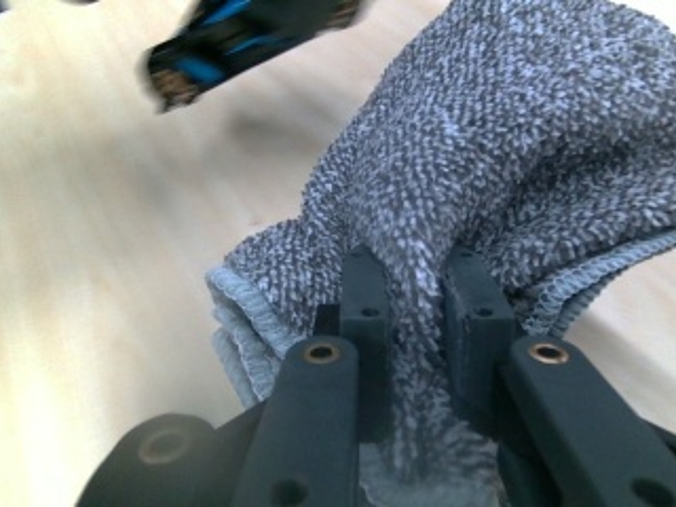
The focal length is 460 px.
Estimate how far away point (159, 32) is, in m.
0.344
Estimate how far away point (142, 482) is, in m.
0.051
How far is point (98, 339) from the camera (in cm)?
20.4
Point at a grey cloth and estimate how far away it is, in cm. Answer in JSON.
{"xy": [512, 180], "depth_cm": 9.3}
